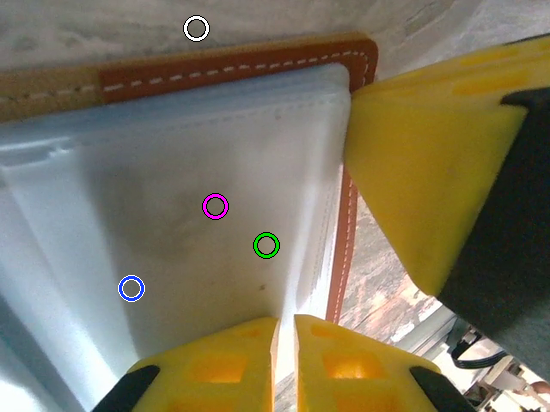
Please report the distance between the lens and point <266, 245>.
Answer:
~7.9cm.
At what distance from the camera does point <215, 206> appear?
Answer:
~6.5cm.
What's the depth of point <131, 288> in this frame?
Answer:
~6.5cm.
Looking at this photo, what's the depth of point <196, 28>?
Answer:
~5.3cm.
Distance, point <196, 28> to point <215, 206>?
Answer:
~3.1cm.
